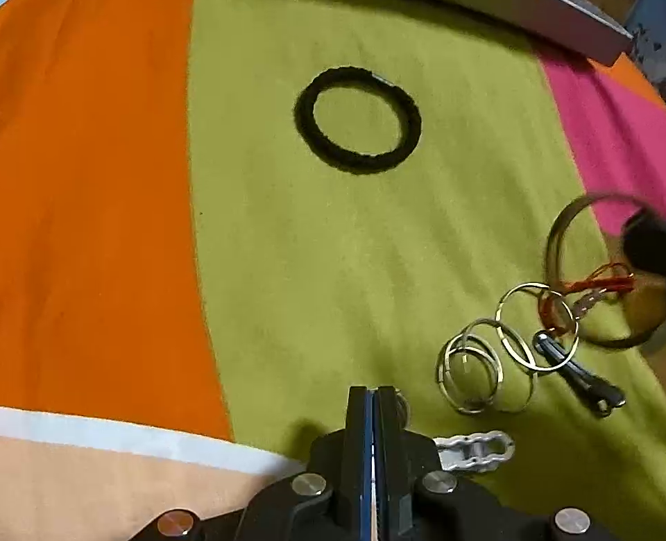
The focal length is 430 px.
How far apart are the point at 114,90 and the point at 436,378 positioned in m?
0.173

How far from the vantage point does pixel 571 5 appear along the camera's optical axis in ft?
0.691

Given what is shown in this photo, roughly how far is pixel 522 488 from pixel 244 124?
0.184 metres

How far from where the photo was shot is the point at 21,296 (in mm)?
108

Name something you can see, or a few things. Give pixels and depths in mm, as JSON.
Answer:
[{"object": "colour-block bedspread", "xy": [28, 222], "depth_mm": 118}]

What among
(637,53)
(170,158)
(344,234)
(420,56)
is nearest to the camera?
(170,158)

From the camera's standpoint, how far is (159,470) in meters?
0.098

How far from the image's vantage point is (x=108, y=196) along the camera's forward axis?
13.4 centimetres

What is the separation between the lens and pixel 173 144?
15.1cm

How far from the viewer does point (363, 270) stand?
166mm

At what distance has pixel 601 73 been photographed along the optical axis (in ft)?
0.891

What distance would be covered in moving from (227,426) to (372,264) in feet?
0.280

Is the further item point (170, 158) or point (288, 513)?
point (170, 158)

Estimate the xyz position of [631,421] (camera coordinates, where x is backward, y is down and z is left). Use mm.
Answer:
(-164, 74, -146)

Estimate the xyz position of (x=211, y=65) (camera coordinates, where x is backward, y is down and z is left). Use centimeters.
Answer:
(-16.7, -9.0, 5.5)

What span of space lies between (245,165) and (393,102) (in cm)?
8.2

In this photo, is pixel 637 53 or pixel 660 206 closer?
pixel 660 206

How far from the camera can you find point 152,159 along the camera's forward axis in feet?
0.479
